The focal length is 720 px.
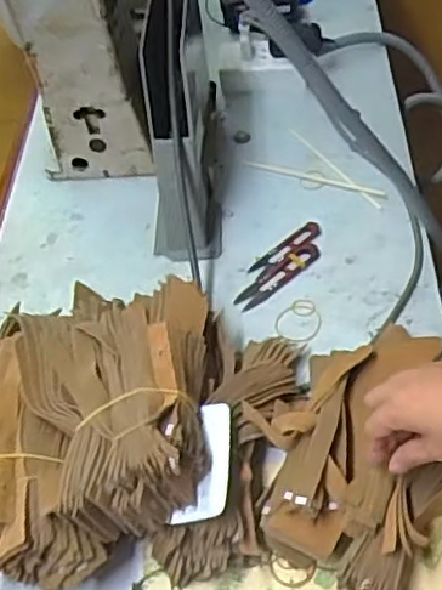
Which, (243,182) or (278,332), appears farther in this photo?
(243,182)

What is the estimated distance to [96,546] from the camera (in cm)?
55.7

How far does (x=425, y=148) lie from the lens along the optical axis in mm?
1019

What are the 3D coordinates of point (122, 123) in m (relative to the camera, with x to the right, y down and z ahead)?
(-0.113, -0.201, 0.874)

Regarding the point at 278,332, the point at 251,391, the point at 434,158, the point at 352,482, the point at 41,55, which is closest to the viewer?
the point at 352,482

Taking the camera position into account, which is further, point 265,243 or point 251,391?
point 265,243

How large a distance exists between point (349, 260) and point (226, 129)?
0.973ft

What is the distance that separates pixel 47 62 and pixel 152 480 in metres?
0.502

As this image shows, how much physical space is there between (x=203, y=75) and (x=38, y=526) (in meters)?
0.681

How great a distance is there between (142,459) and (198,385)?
0.116 m

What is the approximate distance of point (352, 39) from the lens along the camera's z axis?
1.016 m

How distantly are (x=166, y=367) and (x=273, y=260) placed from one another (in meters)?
0.253

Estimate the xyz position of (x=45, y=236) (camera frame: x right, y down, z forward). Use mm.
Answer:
(-201, -67, 875)

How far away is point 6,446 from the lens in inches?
23.71

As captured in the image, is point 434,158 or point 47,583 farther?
point 434,158

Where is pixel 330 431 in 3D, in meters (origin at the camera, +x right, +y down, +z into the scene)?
(0.089, 0.110, 0.567)

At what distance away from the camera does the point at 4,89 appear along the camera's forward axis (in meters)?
2.340

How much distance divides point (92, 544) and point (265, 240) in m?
0.406

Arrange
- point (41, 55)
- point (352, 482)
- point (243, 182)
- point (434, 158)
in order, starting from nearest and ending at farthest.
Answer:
point (352, 482) < point (41, 55) < point (243, 182) < point (434, 158)

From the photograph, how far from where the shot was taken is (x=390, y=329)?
0.685 meters

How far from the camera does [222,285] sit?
31.33 inches

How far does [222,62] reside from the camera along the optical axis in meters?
1.024

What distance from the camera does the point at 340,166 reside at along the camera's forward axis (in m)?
0.879
